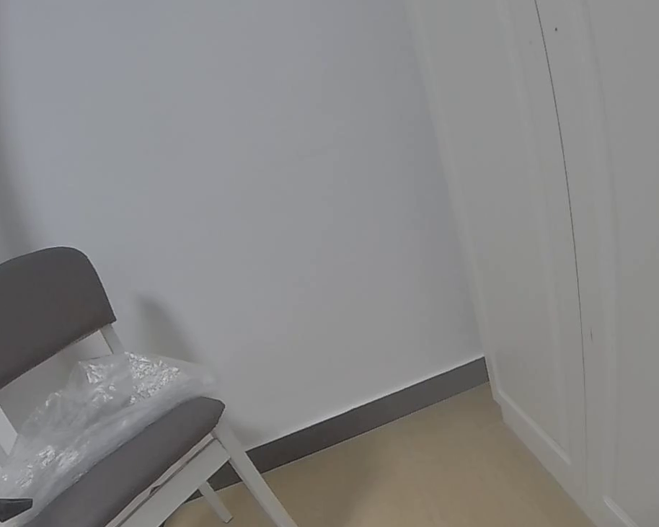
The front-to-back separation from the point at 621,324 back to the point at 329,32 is 22.4 in.
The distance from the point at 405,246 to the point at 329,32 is 22.1 in.
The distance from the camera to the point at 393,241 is 38.1 in.
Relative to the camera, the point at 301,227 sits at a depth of 37.4 in.
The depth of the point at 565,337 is 16.9 in.
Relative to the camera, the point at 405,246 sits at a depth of 38.2 in.
